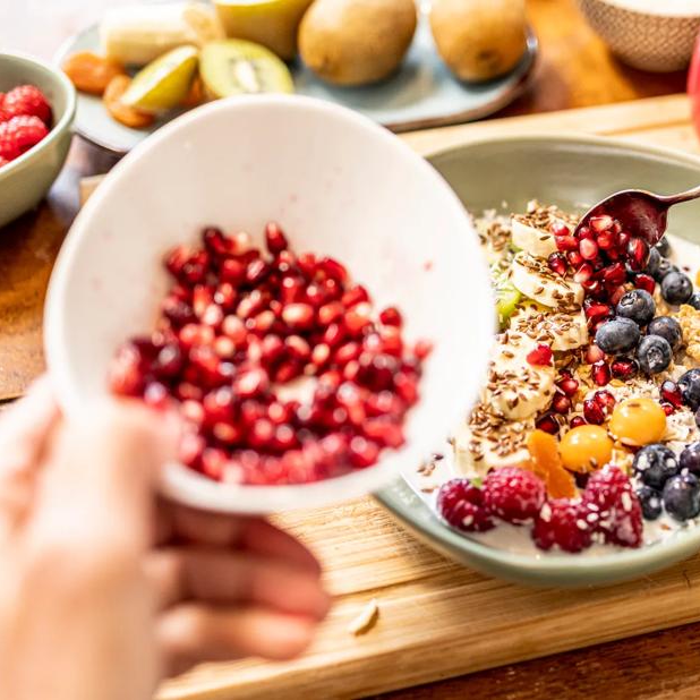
Prompt: the depth at the teal ceramic plate at [378, 100]?
Response: 0.705 m

Prompt: When you look at this photo, can you tell me which of the two, the halved kiwi slice at [241, 69] or the white ceramic bowl at [317, 215], is positioned farther away from the camera that took it?
Response: the halved kiwi slice

Prompt: Work out how far the halved kiwi slice at [241, 69] is from the teal ceramic plate at [378, 100].
Response: 0.072 m

Prompt: Which has the larger distance to the camera, point [171, 360] or point [665, 462]?
Response: point [665, 462]

